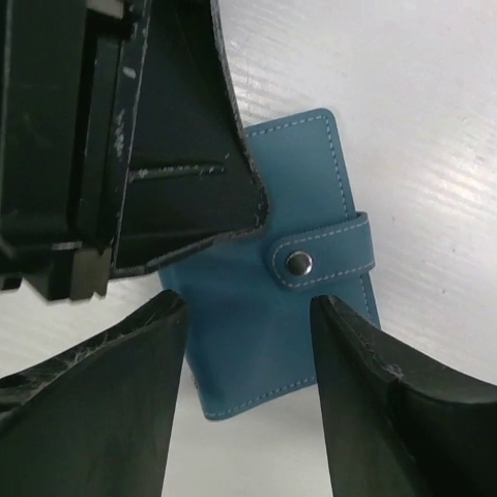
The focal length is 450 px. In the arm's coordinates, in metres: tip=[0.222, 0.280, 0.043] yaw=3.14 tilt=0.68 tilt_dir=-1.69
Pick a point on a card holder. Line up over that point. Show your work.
Card holder: at (247, 284)
Where the gripper would land: (243, 285)
Offset right in the image ≈ 0.001 m
Offset up in the image ≈ 0.001 m
Image right, in the arm's axes = (cos(yaw), sin(yaw)) = (cos(3.14), sin(3.14)) = (-1.000, 0.002)
Image up, in the arm's axes = (-sin(yaw), cos(yaw)) = (-0.002, -1.000)
Move = offset right * image right + offset up * image up = 0.001 * (-1.000, 0.002) + 0.001 * (-0.002, -1.000) = (-0.001, -0.001) m
New position = tip + move = (0.222, 0.280) + (-0.001, -0.001) = (0.221, 0.279) m
Length of the move = sqrt((-0.001)^2 + (-0.001)^2) = 0.001 m
Lined up to begin with (within 0.02 m)? 0.001 < 0.02, so yes
